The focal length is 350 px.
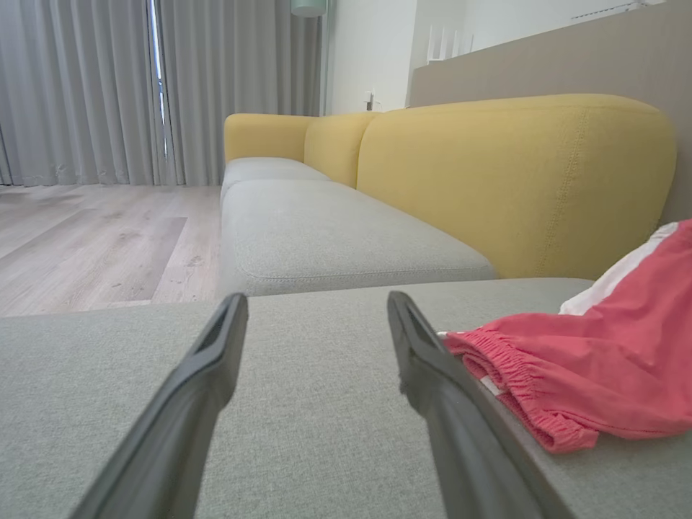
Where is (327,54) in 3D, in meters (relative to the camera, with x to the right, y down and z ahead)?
(-0.171, -1.868, 3.254)

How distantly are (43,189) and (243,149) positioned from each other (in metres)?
1.82

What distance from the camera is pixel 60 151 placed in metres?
2.98

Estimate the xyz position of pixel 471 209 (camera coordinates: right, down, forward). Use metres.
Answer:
(0.312, -0.124, 0.912)

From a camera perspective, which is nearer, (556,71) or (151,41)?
(556,71)

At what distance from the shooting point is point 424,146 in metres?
1.13

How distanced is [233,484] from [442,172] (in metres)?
0.99

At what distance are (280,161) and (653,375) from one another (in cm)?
226.3

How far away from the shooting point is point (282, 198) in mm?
1102

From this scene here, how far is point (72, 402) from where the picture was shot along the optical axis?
23.2 centimetres

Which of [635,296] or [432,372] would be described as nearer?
[432,372]

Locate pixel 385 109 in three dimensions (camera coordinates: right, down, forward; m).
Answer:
(0.227, -0.883, 2.129)

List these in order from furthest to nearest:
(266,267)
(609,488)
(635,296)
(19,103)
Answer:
(19,103)
(266,267)
(635,296)
(609,488)

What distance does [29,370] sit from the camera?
26.0 centimetres

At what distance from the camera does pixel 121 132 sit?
310.1 cm

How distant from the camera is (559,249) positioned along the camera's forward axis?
73.4cm

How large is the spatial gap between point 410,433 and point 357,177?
1568 mm

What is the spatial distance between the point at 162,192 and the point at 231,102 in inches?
43.28

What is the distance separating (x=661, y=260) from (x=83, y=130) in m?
3.95

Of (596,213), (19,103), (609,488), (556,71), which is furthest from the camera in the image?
(19,103)

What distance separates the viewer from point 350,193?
1308 millimetres

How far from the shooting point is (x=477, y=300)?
18.26 inches
